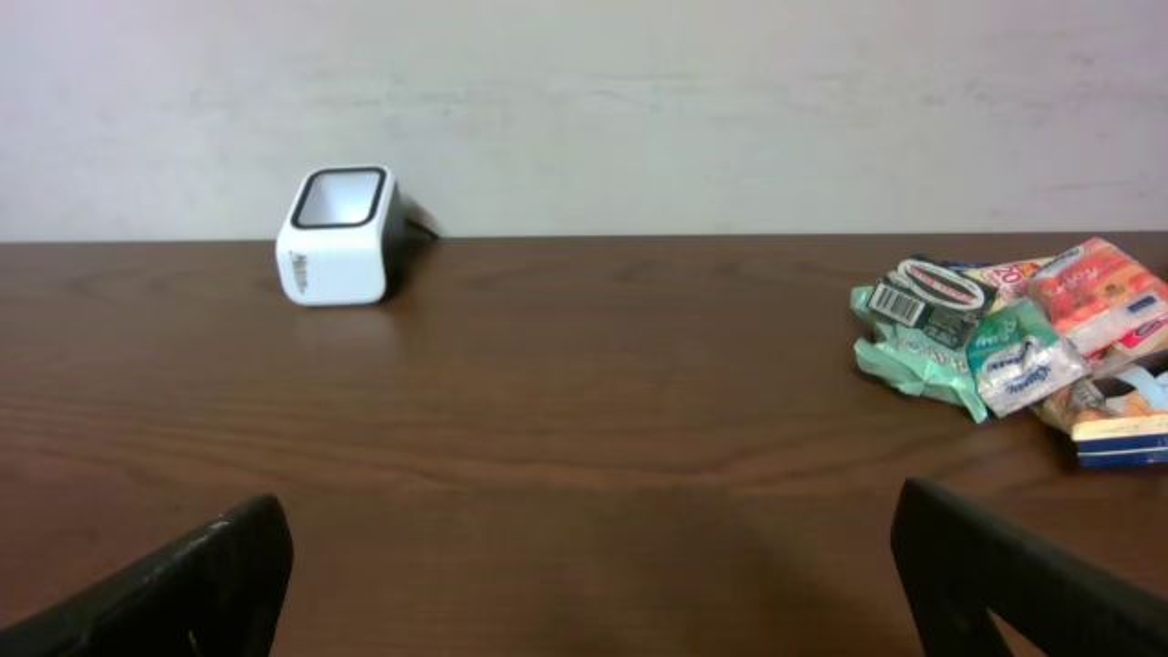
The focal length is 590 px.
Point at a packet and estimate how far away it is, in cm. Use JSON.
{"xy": [918, 365], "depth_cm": 36.8}
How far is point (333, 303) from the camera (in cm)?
49.9
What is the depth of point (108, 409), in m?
0.396
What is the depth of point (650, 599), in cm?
26.8
